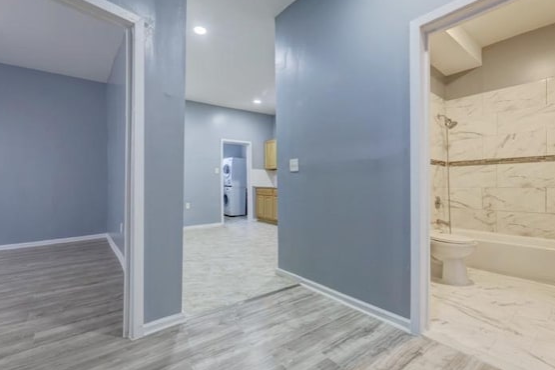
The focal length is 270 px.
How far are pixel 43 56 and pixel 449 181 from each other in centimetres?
552

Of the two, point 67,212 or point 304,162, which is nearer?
point 304,162

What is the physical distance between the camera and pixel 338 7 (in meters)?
2.13

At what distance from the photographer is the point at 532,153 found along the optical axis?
286cm

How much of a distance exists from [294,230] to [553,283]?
2.39 meters

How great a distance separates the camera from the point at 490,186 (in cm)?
314

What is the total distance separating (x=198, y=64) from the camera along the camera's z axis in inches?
152

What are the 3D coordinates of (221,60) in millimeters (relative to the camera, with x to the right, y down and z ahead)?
(-786, -1724, 3733)

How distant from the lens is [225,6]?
2.55 metres

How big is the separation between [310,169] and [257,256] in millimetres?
1607

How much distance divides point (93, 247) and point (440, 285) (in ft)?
14.3

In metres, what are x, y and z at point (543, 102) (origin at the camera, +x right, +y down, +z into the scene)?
(2.72, -0.84, 2.79)

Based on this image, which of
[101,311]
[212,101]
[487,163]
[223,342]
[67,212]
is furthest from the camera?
[212,101]

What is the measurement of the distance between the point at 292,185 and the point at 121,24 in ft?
5.71

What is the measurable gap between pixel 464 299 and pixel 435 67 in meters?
2.59

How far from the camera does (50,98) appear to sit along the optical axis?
4.01m

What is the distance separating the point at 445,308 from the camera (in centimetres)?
204

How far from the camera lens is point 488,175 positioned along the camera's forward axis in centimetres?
315

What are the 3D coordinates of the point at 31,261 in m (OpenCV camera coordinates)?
(-2.91, 0.90, 3.15)

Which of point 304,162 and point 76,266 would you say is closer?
point 304,162

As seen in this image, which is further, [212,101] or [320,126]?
[212,101]

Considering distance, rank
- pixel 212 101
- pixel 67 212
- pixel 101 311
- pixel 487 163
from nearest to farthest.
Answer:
pixel 101 311 → pixel 487 163 → pixel 67 212 → pixel 212 101

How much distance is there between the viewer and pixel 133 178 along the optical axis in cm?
158
